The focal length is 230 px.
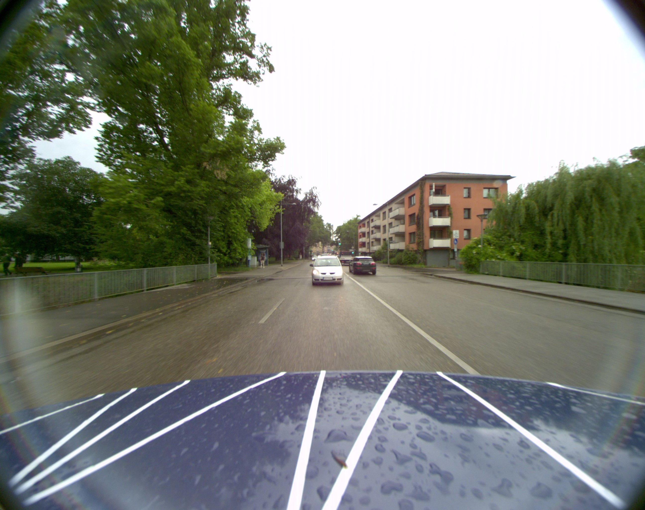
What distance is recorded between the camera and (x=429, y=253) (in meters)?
29.9

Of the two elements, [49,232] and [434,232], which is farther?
[434,232]

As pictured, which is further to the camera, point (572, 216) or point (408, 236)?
point (408, 236)

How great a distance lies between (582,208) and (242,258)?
92.9 ft

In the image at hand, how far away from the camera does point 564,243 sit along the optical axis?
14.9 meters

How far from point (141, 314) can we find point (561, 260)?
2273 cm

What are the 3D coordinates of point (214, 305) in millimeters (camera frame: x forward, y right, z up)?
(8189, -3954, -1724)

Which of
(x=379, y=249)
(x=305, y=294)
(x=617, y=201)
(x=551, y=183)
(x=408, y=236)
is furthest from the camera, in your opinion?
(x=379, y=249)

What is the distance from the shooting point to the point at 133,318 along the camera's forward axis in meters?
6.15

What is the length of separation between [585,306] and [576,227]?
11776 millimetres

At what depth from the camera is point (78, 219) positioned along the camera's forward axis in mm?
24101

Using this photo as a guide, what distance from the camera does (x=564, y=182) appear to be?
14.7 meters

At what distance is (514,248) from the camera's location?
630 inches

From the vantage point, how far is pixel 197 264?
53.6 ft

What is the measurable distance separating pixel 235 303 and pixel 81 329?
3.91m

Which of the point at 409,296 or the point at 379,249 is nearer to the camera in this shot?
the point at 409,296

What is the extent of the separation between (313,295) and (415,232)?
91.2 ft

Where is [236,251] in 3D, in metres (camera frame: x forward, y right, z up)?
(23.87, -9.22, 0.61)

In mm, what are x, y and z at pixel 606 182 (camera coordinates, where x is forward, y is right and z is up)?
(14213, 17714, 4680)

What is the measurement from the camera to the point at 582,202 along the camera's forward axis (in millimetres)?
14718

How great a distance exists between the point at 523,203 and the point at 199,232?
76.2 ft

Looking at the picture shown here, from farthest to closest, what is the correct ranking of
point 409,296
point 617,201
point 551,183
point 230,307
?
point 551,183
point 617,201
point 409,296
point 230,307

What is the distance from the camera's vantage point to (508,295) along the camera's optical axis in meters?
9.24
